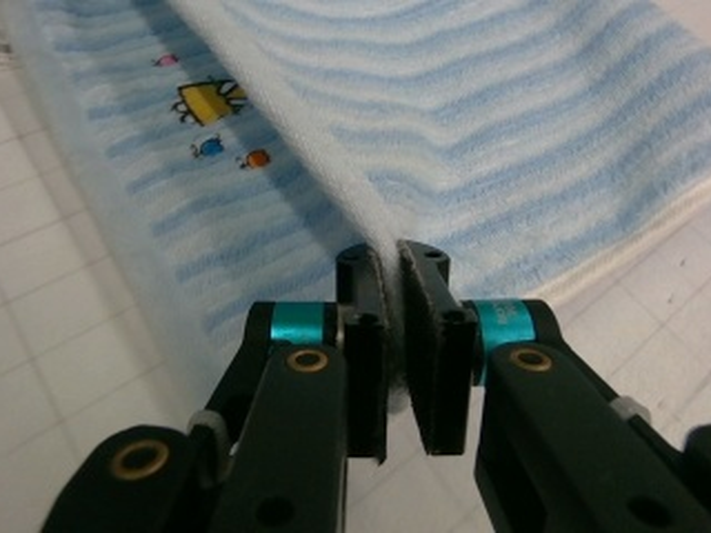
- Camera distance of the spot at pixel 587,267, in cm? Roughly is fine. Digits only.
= 17
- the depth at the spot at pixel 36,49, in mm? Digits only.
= 180
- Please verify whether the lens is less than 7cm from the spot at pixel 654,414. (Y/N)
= N
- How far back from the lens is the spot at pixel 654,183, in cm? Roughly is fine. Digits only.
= 18
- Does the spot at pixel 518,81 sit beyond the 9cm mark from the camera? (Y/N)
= Y
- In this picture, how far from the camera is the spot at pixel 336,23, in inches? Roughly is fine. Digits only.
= 8
